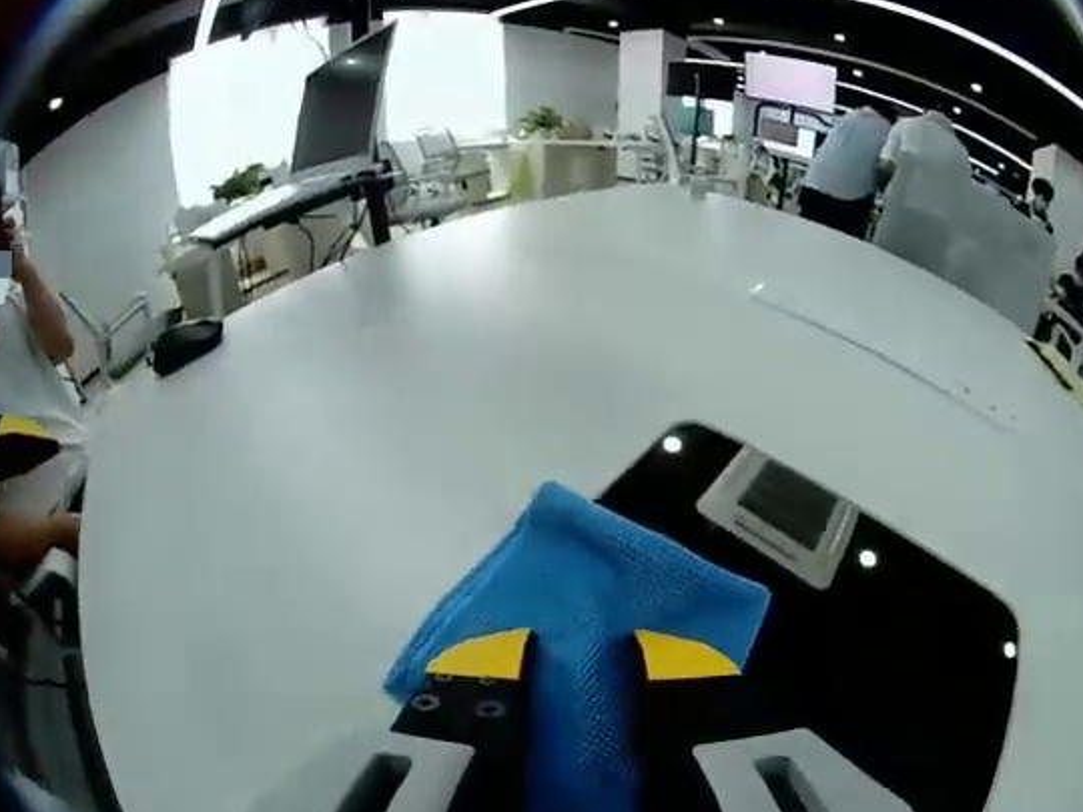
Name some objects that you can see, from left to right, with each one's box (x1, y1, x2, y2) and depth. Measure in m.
1. office chair: [379, 142, 465, 227]; 2.732 m
2. office chair: [415, 128, 489, 190]; 3.063 m
3. white desk: [459, 136, 660, 198]; 3.244 m
4. green potted plant: [517, 104, 566, 138]; 3.143 m
5. computer monitor: [758, 116, 800, 146]; 1.931 m

